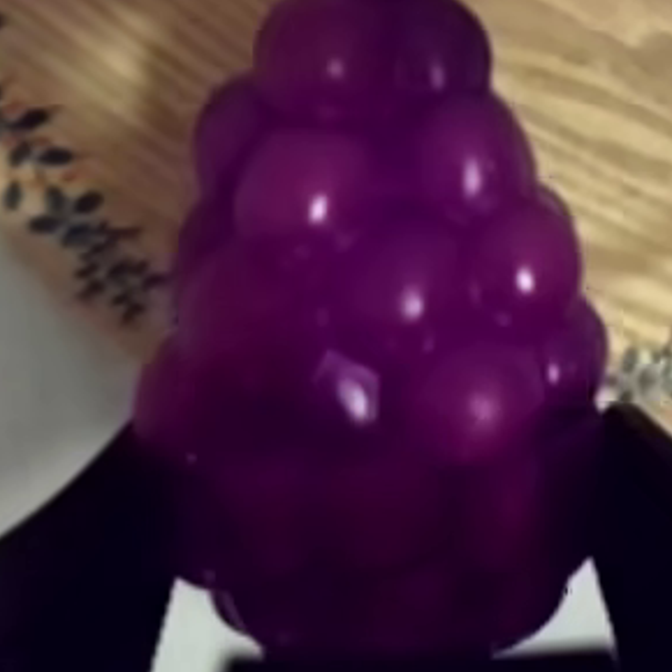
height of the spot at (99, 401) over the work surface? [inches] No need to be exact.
~0in
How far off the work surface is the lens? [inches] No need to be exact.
~9in
